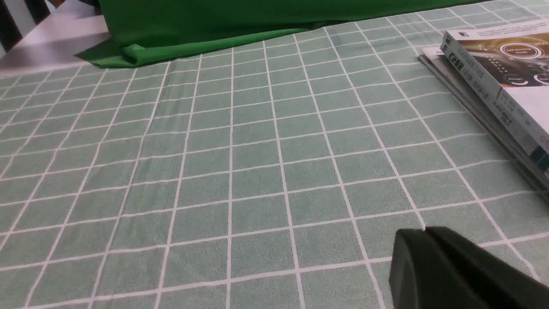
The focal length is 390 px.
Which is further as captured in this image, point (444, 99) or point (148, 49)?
point (148, 49)

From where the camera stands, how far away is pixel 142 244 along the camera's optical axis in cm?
32.0

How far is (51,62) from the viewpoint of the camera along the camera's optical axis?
2.192 feet

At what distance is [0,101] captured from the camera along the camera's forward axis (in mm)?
576

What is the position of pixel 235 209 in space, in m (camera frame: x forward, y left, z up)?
(0.337, 0.035, -0.044)

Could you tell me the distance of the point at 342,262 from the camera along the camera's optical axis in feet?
0.92

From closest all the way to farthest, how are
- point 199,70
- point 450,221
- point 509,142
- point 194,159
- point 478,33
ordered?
point 450,221 → point 509,142 → point 194,159 → point 478,33 → point 199,70

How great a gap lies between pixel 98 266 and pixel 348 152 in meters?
0.24

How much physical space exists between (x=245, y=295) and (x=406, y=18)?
1.676 ft

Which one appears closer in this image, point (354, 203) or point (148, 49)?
point (354, 203)

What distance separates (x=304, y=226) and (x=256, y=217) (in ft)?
0.14

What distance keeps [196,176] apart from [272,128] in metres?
0.10

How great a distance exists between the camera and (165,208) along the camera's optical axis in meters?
0.35

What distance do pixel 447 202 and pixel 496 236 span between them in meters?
0.04

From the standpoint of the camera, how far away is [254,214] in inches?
12.95

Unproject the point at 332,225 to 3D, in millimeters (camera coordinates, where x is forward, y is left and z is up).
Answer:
(308, -45, -53)

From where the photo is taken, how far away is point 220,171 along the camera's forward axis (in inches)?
15.05

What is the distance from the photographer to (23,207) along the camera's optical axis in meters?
0.38

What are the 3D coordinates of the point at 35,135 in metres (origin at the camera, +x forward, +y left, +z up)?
(0.479, 0.296, 0.029)

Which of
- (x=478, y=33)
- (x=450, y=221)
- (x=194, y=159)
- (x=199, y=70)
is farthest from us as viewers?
(x=199, y=70)

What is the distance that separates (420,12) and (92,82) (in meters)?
0.52

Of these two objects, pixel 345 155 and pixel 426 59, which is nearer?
pixel 345 155

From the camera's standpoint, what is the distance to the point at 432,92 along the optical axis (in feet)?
1.43
